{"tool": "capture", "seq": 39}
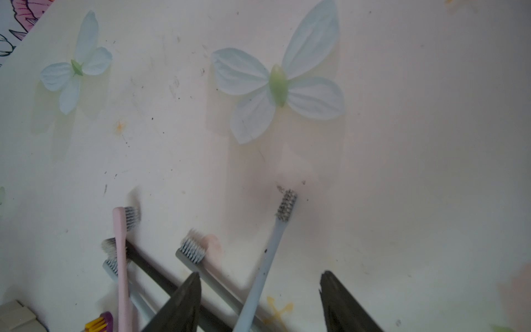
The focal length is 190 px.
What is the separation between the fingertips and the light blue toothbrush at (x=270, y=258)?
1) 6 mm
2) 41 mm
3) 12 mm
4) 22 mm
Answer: 2)
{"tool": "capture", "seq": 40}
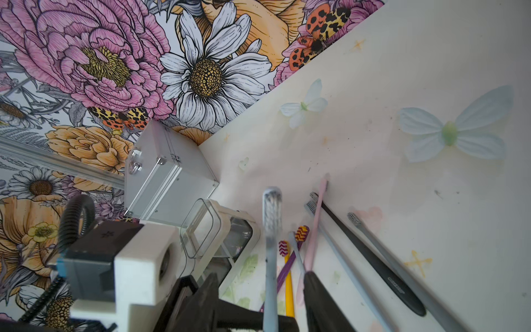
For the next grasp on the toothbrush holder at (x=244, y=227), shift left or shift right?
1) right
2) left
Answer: 2)
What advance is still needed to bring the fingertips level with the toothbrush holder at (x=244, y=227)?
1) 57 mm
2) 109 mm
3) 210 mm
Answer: 3)
